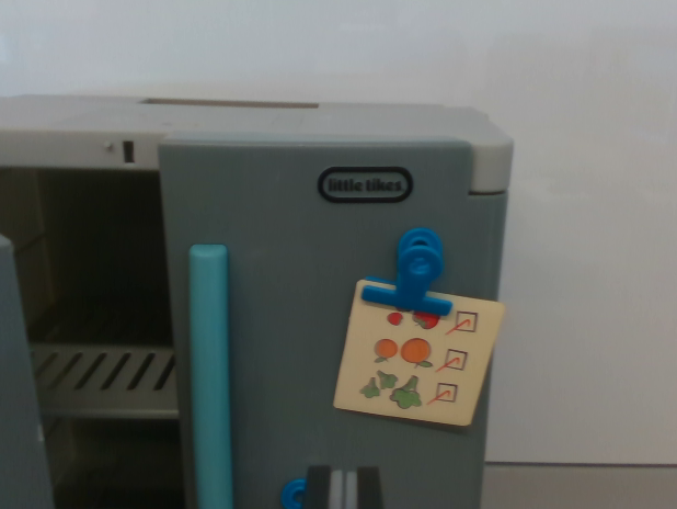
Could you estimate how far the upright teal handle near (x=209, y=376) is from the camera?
35.4 centimetres
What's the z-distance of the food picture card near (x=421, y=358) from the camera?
36.2 centimetres
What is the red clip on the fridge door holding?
The clip is blue; it holds a card.
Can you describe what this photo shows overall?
A grey toy fridge stands in front of a plain white background, with its right door shut and its left compartment open and empty-looking. A card with food pictures is held on the front by a clip. The tip of a dark gripper shows at the bottom edge.
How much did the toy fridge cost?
I can't tell its price from the photo.
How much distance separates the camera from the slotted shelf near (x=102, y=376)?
50.1 centimetres
